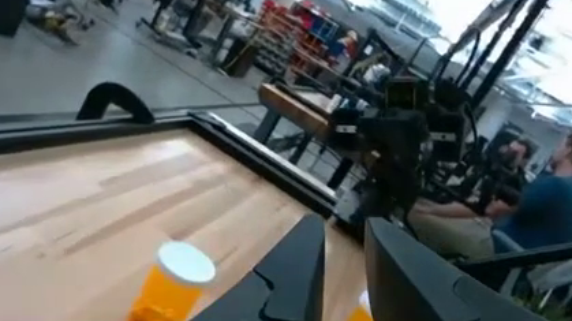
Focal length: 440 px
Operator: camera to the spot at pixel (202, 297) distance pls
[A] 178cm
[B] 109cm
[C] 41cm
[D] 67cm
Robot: C
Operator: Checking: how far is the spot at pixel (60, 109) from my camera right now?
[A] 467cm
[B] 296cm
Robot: B
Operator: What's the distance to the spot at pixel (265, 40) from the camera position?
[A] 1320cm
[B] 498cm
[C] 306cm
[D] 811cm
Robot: B
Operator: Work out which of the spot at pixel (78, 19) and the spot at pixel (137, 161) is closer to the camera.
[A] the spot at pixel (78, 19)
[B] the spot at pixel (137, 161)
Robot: B
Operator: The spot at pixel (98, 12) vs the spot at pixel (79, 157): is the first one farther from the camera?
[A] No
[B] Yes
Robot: B
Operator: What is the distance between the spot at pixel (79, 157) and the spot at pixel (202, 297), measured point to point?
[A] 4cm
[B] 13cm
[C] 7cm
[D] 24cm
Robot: D
